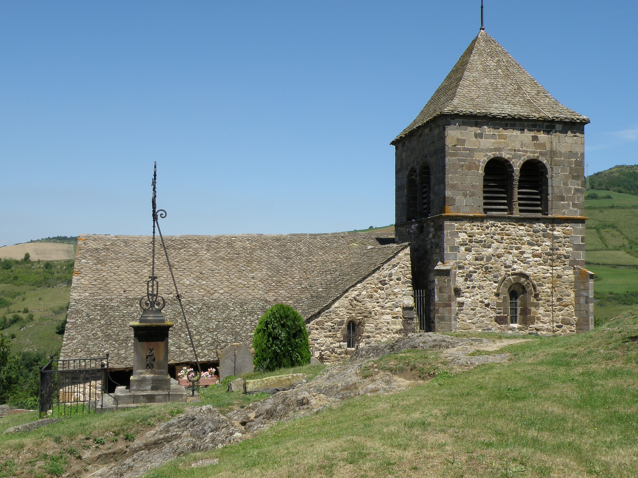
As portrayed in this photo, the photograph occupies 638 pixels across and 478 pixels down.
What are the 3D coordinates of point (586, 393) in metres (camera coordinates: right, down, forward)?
(4.45, 2.57, 10.28)

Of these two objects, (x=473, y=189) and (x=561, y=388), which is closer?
(x=561, y=388)

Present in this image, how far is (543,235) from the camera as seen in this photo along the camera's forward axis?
68.7ft

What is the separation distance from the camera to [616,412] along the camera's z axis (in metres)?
9.29

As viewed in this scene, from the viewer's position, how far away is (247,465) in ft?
30.3

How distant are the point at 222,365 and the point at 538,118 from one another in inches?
524

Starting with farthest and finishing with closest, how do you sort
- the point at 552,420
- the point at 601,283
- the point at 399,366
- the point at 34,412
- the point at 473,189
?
the point at 601,283, the point at 473,189, the point at 34,412, the point at 399,366, the point at 552,420

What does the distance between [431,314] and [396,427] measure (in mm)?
11213

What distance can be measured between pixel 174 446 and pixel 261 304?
1104 centimetres

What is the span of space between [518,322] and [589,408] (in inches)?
450

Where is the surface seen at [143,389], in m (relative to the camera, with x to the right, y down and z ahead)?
(-4.53, 3.90, 15.96)

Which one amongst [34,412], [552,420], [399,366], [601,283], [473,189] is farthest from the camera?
[601,283]

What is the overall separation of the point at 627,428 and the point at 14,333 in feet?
182

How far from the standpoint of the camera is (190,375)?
734 inches

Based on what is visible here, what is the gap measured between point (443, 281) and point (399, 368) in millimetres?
6615

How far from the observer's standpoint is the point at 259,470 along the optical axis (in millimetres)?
8828

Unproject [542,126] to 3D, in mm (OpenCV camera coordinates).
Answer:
(7652, -3860, 21104)

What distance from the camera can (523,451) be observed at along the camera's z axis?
8.08 meters

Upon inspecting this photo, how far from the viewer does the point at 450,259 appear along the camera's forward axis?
66.7 ft

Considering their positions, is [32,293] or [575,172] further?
[32,293]

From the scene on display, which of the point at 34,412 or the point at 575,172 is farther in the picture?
the point at 575,172

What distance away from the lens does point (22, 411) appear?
63.3 feet

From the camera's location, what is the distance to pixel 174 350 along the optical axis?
20.2 meters
